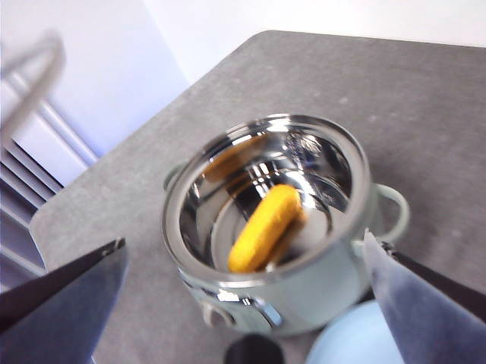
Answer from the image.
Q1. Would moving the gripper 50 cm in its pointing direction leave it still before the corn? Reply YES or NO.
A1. NO

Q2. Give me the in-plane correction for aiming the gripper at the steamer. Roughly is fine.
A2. 5 cm to the right and 14 cm down should do it.

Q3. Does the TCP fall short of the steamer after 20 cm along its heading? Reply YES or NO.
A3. NO

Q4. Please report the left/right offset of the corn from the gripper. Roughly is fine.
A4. Approximately 2 cm to the right.

